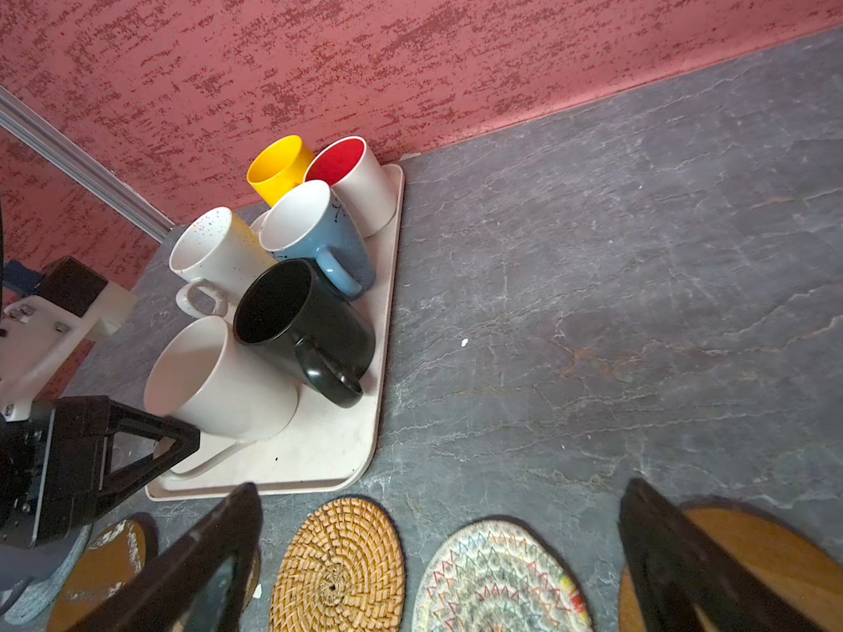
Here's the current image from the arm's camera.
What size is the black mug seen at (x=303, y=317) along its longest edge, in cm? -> 12.5
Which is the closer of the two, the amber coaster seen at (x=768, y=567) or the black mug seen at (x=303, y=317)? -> amber coaster
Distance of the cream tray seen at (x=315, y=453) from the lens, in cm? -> 32.3
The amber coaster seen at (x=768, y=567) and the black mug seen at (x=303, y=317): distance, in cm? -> 30.1
